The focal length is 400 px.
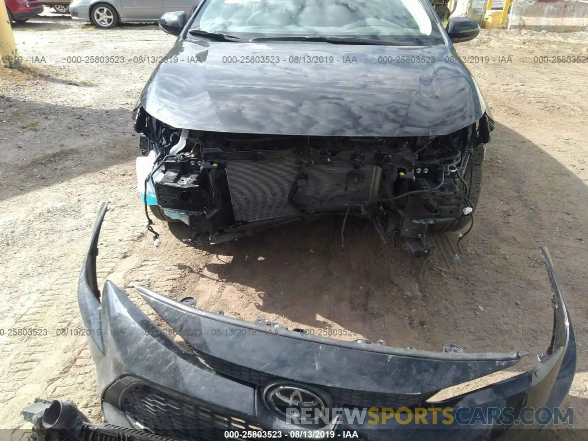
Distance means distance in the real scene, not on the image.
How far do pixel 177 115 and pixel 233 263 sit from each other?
1153 millimetres

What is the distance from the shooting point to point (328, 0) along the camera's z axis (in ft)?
10.3

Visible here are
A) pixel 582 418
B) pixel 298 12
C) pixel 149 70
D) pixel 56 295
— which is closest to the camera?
pixel 582 418

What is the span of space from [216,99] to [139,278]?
4.44 ft

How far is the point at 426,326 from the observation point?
7.94 ft

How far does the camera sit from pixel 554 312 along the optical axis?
1575 mm

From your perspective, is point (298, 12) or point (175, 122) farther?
point (298, 12)

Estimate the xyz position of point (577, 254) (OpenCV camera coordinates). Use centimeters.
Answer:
(215, 25, 305)

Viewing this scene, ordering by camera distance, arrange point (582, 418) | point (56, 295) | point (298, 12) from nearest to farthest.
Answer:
point (582, 418) < point (56, 295) < point (298, 12)

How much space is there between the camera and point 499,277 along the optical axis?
279cm

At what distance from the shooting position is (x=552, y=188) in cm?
390

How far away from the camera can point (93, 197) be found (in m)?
3.59

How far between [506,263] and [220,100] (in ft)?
7.54

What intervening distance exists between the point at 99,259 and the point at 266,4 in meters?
2.31

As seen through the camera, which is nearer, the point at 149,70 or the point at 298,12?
the point at 298,12

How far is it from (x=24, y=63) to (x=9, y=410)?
24.0 ft

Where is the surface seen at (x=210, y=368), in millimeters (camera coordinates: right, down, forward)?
(-292, 521, 1413)

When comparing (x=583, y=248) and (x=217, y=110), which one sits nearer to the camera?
(x=217, y=110)

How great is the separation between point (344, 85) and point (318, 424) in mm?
1686

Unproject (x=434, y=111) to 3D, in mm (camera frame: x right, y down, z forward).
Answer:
(726, -561, 2082)

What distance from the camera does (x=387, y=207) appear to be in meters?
2.28

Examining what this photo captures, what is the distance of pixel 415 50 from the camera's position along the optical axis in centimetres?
268

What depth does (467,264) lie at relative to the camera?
2.90m
